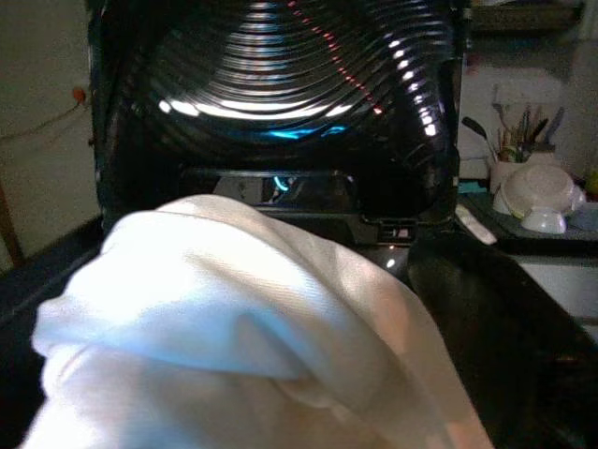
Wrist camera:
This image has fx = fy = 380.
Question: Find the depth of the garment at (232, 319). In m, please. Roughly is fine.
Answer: Roughly 0.08m from the viewpoint.

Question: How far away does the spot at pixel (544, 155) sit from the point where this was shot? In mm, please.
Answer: Maybe 1123mm.

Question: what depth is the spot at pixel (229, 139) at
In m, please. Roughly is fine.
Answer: Looks like 0.47m.

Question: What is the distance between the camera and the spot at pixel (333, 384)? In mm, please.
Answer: 82mm or so.

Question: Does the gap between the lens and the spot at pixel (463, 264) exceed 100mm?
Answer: no

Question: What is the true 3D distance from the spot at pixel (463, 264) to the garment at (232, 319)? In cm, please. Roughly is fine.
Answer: Best guess: 5cm.

